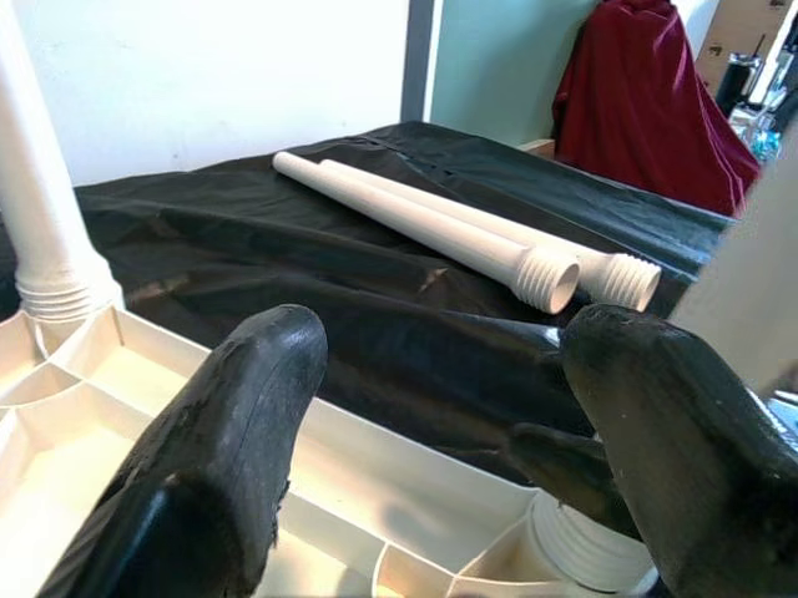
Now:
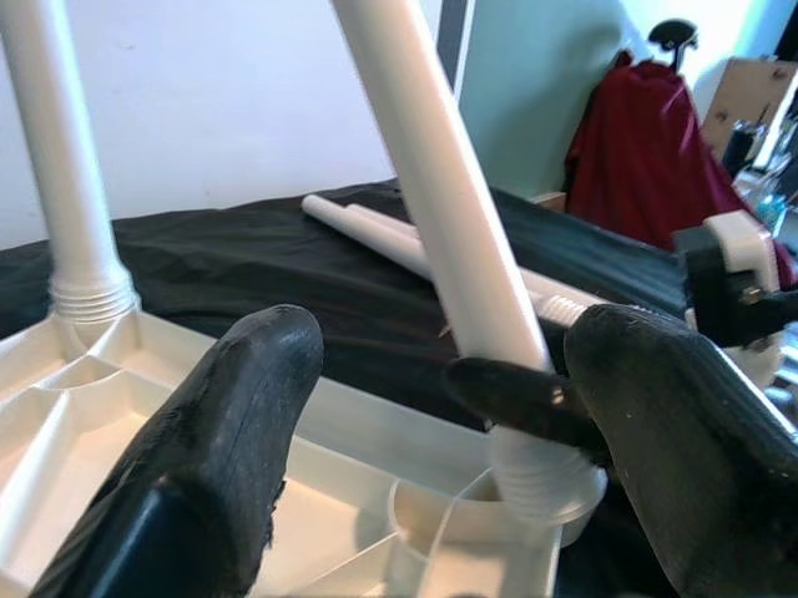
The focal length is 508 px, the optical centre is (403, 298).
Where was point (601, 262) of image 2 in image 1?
[591, 209]
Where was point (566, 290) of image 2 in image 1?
[554, 241]
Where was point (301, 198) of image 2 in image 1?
[271, 156]
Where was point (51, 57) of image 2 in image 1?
out of view
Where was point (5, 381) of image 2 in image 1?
out of view
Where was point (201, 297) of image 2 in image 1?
[168, 266]
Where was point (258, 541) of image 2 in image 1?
on the gripper
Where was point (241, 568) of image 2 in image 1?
on the gripper
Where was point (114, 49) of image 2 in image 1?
out of view
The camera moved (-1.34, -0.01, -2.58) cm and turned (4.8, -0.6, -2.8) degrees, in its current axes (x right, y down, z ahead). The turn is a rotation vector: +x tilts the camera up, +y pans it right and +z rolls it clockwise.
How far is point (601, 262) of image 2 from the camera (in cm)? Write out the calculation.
Match in image 1: (591, 209)
Lens distortion: small
With the camera's turn undone = (591, 209) rotated by (-4.8, 0.6, 2.8) degrees = (598, 261)
Parallax in x = 598 - 601 = -3 px, too small to triangulate
Depth ≈ 66.5 cm
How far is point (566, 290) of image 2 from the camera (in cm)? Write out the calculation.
Match in image 1: (554, 241)
Lens distortion: small
With the camera's turn undone = (554, 241) rotated by (-4.8, 0.6, 2.8) degrees = (561, 291)
Parallax in x = 561 - 566 = -5 px, too small to triangulate
Depth ≈ 46.8 cm
